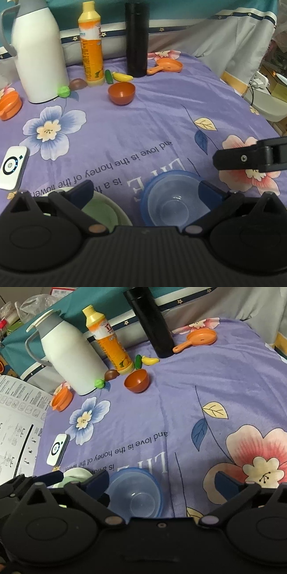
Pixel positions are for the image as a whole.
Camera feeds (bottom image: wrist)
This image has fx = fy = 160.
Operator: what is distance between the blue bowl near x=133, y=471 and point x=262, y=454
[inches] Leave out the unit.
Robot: 8.0
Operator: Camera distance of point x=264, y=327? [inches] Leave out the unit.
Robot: 13.9
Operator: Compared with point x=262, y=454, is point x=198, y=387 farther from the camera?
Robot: Yes.
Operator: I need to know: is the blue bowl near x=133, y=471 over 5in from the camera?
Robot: Yes.
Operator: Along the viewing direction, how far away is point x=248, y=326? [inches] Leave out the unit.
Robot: 14.5
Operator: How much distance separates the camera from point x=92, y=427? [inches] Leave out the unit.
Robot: 16.4
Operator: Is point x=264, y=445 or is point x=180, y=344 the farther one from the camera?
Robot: point x=180, y=344
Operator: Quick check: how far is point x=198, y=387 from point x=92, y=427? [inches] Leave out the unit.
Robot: 11.0
